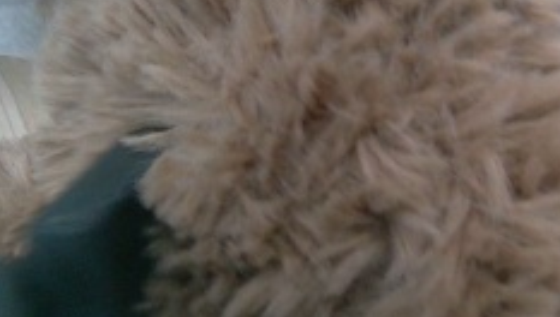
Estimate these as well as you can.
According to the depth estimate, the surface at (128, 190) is eight centimetres from the camera.
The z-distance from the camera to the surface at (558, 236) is six centimetres.
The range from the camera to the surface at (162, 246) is eight centimetres.
